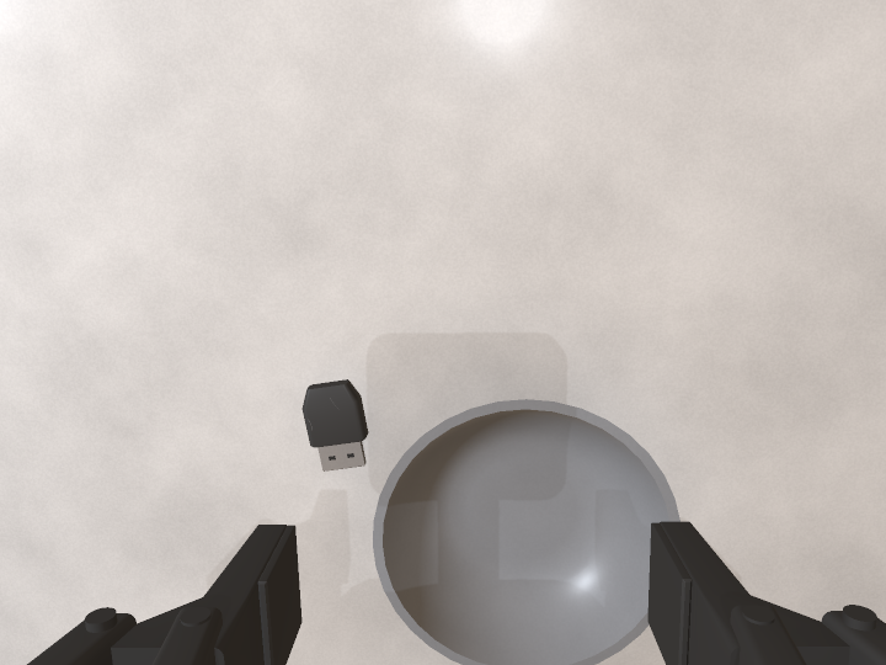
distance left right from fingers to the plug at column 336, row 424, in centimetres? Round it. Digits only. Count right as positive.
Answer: -4
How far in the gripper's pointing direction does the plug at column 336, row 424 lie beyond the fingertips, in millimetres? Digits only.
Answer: 81
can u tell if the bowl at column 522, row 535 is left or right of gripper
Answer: right
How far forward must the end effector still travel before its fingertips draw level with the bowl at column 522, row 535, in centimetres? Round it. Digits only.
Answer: 8
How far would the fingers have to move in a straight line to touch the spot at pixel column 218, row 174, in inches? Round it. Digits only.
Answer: 6
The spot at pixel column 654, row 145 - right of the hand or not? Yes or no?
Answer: yes
